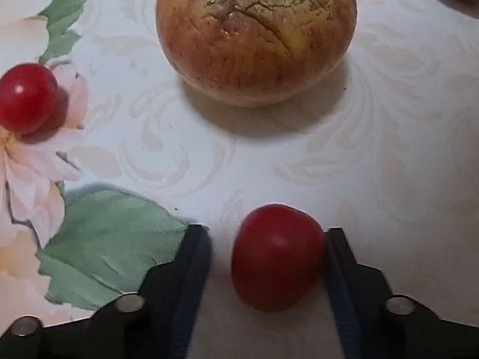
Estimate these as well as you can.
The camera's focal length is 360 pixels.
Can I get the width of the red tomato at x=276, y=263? I'd put it at 1.1 in.
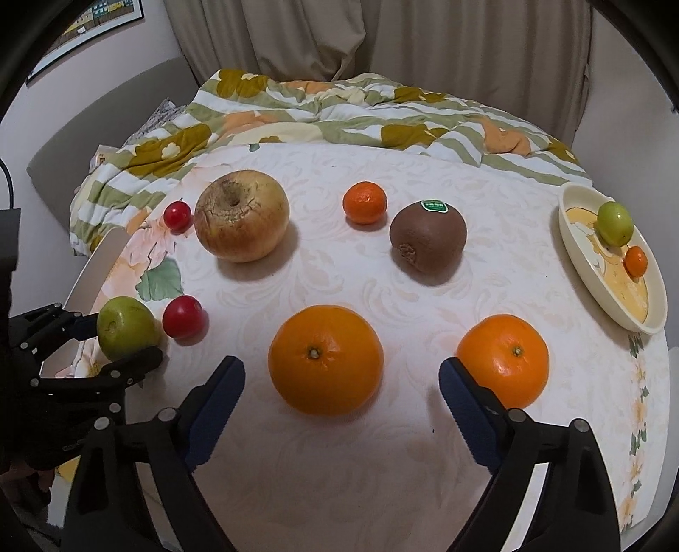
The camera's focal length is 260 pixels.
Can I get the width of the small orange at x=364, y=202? I'd put it at 1.4 in.
